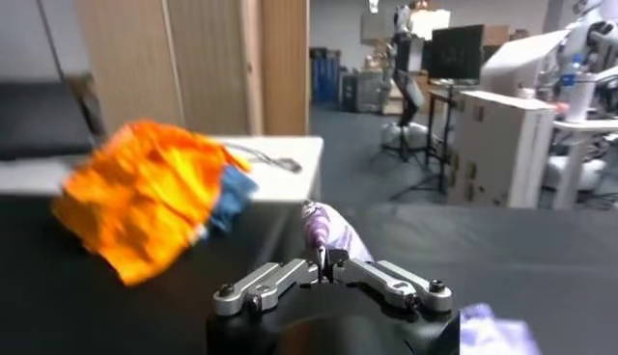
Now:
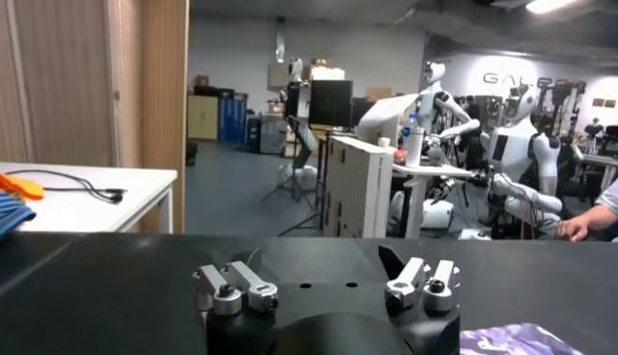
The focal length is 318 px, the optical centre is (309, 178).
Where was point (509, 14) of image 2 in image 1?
out of view
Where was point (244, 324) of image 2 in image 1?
on the gripper
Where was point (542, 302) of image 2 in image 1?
out of view
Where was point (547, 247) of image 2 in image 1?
out of view
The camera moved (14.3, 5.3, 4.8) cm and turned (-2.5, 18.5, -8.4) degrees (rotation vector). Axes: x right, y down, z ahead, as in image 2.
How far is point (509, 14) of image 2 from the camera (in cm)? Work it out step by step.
Match in image 1: out of view, so can't triangulate
Depth by eye ≈ 453.7 cm
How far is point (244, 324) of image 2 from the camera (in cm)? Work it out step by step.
Match in image 1: it moves with the camera, so can't triangulate
Depth by eye ≈ 14.2 cm
